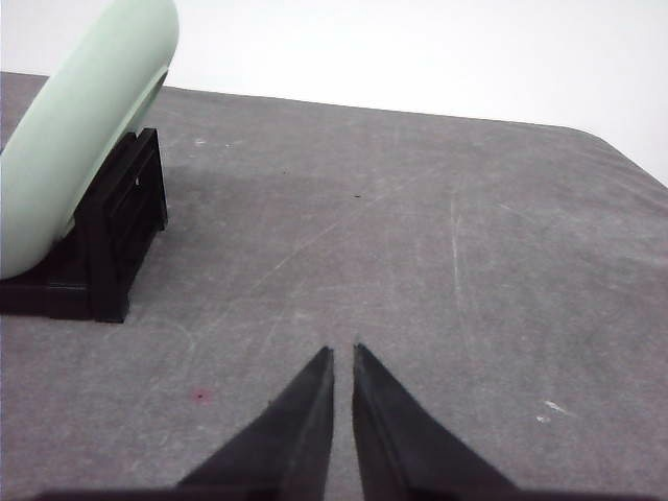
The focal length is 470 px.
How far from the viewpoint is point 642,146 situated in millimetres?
717

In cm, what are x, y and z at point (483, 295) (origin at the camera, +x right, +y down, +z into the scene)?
(10.3, 3.4, 34.6)

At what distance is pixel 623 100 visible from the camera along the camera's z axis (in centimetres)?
67.8

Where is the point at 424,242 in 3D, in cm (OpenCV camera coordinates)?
(6.9, -0.5, 39.9)

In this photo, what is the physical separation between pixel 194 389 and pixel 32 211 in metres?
0.12

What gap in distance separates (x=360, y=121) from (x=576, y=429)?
487 mm

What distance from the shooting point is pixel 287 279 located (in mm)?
337

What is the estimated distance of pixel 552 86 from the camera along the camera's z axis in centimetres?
66.9

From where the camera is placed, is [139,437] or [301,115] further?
[301,115]

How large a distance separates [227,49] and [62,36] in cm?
21.9

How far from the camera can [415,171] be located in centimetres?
52.2

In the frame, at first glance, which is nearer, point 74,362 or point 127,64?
point 127,64

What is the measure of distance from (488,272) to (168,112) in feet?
1.44

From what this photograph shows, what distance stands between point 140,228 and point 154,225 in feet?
0.13

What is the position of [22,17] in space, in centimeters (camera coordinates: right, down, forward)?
(-42.2, -30.5, 61.7)

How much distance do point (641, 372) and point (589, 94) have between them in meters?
0.51

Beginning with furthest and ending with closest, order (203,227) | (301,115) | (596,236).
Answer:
1. (301,115)
2. (596,236)
3. (203,227)

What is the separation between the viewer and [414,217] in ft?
1.42

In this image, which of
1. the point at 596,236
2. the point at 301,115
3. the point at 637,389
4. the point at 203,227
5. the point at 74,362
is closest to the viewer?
the point at 74,362

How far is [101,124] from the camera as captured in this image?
213 millimetres

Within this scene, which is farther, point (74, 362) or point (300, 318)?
point (300, 318)

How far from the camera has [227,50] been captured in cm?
64.3

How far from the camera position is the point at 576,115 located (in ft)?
2.26
